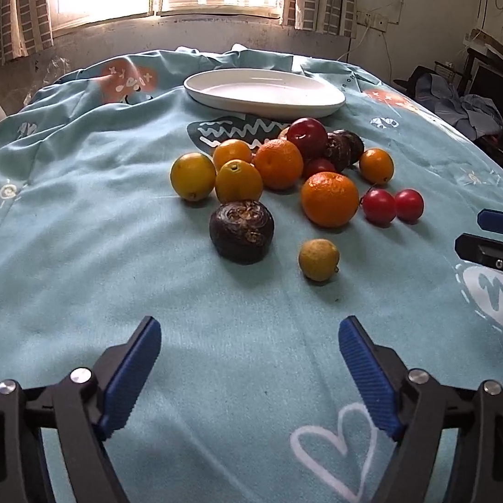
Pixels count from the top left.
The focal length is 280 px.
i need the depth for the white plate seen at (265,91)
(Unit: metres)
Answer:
Approximately 0.447 metres.
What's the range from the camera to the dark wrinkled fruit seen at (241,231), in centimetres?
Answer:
About 17.8 centimetres.
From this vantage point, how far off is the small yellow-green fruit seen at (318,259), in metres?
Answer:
It's about 0.170 metres away.
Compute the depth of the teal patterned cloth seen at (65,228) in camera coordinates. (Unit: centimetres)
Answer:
19.2 centimetres.
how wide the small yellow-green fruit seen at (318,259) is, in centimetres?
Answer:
About 2.6 centimetres, judging by the image.
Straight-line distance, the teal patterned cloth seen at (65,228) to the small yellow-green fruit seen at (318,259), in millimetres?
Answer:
The distance is about 192 millimetres.
